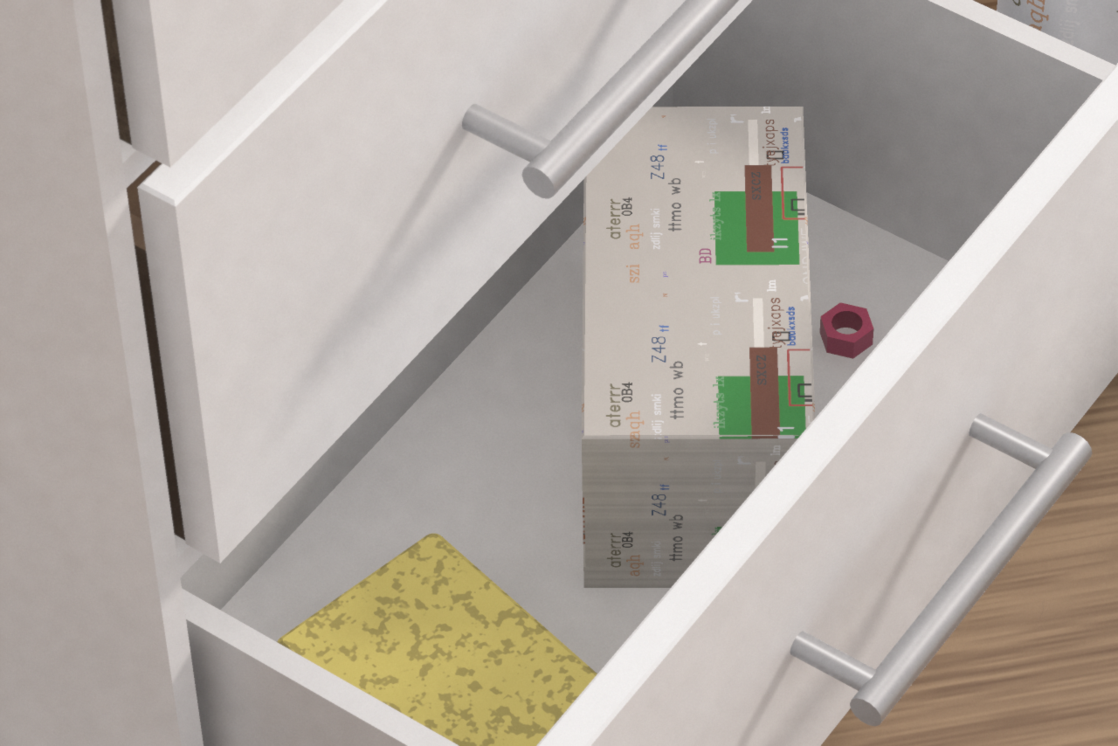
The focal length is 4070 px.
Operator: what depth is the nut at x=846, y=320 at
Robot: Approx. 1.37 m.
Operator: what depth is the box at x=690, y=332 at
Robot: Approx. 1.27 m.
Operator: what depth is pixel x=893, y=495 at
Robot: Approx. 1.22 m.
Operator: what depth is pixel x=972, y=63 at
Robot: Approx. 1.32 m.
